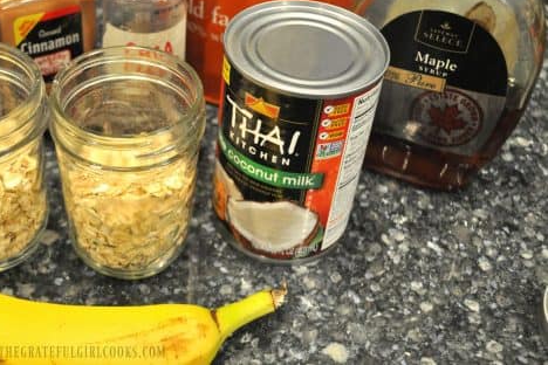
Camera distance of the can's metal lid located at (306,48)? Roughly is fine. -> 59 centimeters.
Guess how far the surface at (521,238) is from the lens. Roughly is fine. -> 66 centimeters.
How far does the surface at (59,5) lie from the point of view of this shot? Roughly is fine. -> 65 centimeters.
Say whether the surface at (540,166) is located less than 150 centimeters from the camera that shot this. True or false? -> True.
